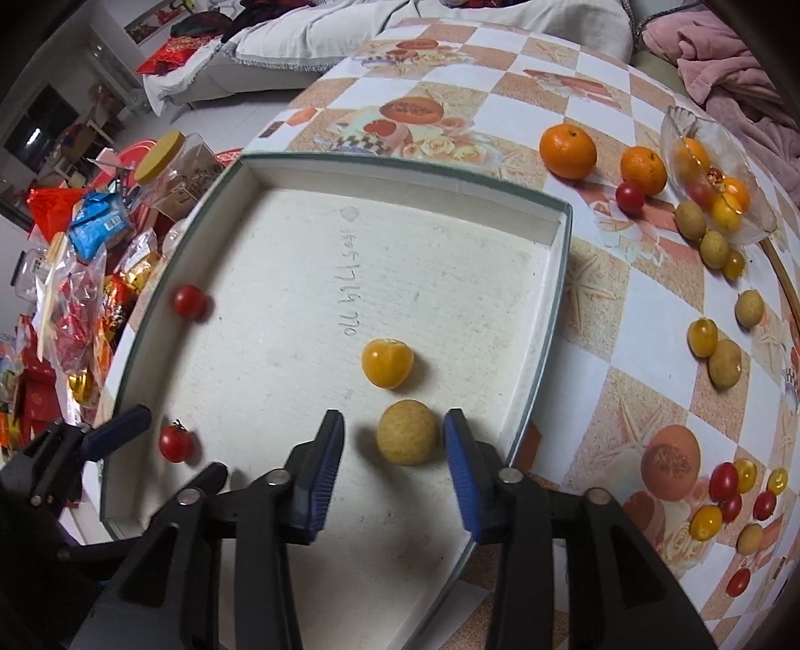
Could you check if the red cherry tomato at pixel (176, 445) is to the left or right of the yellow tomato at pixel (387, 359) in this image?
Options: right | left
left
Is the yellow tomato at pixel (387, 359) too wide for the fingers, given they open to 4 cm?
Options: Yes | No
No
